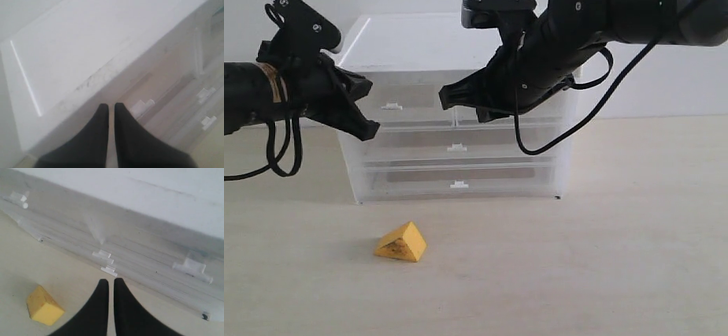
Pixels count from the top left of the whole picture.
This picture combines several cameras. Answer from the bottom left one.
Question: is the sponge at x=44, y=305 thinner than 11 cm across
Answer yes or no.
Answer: yes

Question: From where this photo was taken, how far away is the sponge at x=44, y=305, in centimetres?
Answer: 26.7

